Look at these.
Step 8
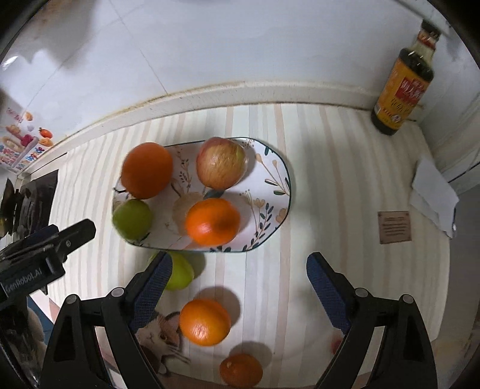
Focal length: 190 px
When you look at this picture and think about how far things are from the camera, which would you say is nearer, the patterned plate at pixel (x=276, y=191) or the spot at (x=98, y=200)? The patterned plate at pixel (x=276, y=191)
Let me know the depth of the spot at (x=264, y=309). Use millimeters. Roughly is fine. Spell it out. Two hundred six millimetres
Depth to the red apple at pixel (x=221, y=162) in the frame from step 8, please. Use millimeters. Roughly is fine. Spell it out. One hundred ninety-nine millimetres
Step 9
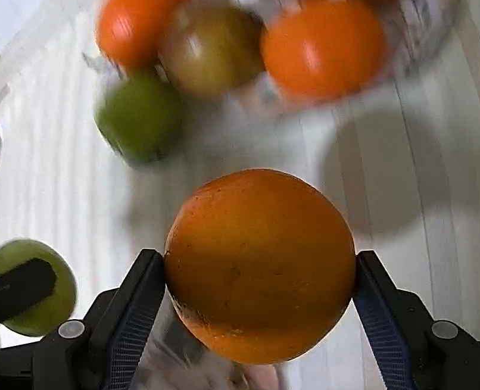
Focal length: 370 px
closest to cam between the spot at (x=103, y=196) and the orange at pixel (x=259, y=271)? The orange at pixel (x=259, y=271)
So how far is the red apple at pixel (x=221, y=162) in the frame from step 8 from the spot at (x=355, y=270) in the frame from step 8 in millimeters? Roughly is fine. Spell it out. Two hundred nineteen millimetres
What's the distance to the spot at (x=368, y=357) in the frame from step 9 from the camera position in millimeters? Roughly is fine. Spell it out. One hundred seventy-two millimetres
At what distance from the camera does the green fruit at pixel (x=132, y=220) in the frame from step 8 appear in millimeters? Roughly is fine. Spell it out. Two hundred eleven millimetres
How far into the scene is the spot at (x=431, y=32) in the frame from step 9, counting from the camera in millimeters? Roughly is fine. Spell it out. One hundred forty-nine millimetres
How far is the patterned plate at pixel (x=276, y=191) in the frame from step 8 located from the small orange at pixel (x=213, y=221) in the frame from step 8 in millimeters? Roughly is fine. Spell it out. Ninety-one millimetres
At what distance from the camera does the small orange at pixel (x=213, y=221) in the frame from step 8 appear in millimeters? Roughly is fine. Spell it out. One hundred eighty-five millimetres
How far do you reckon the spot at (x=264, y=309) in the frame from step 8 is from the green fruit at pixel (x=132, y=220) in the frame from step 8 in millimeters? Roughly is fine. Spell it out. Two hundred four millimetres
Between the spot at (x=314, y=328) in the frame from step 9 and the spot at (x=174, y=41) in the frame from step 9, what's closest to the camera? The spot at (x=314, y=328) in the frame from step 9
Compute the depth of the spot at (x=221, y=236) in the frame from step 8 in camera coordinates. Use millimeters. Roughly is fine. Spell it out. One hundred eighty-six millimetres
